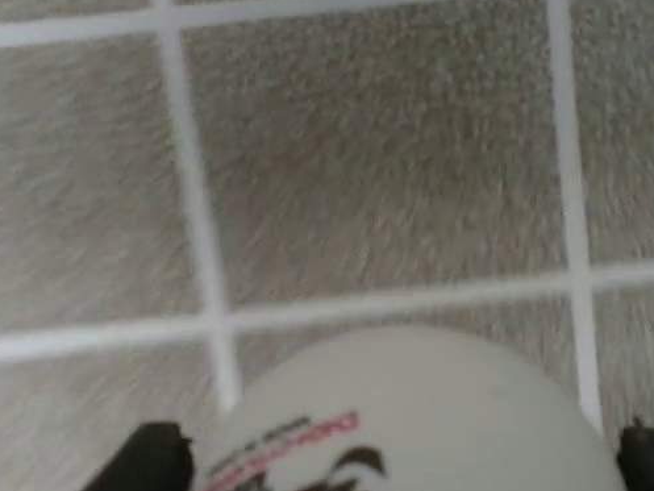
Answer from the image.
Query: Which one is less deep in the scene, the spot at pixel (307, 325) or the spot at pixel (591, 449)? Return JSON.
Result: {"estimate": "spot at pixel (591, 449)"}
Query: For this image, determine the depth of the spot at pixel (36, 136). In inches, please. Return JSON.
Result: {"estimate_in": 6}
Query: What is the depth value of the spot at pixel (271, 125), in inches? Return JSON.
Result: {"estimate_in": 6}
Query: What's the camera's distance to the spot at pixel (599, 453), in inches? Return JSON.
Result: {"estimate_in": 4}
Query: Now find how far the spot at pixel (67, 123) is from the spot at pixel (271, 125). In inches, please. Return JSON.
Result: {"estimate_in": 1}
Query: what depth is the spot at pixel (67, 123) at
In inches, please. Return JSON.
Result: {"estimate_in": 6}
